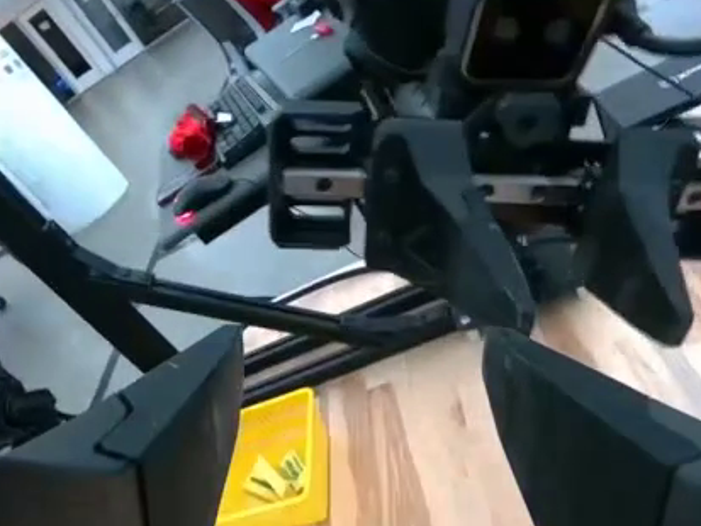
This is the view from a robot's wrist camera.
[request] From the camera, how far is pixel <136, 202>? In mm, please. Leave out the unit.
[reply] 4005
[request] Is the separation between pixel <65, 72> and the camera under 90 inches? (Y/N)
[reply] N.
